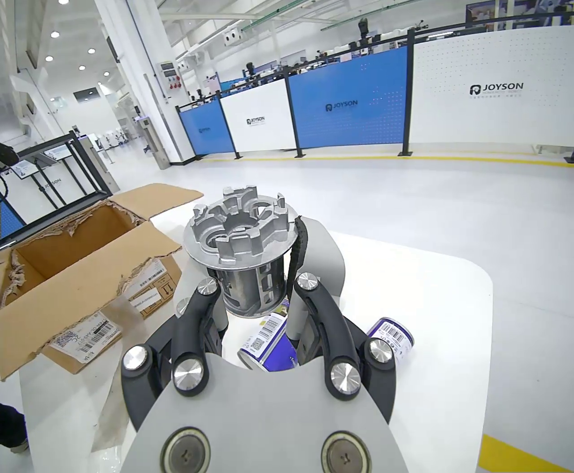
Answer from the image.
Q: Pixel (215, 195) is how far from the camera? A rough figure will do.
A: Around 9 ft.
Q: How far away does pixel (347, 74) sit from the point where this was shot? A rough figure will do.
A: Around 8 ft.
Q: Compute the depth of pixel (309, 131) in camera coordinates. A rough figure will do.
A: Around 10 ft.
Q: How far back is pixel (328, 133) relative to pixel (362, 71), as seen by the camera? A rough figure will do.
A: Around 2 ft.
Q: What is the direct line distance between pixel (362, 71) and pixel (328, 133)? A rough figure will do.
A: Around 3 ft.
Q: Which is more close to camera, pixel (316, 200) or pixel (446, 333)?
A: Pixel (446, 333).
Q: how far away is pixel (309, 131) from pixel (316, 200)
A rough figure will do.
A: Around 5 ft.
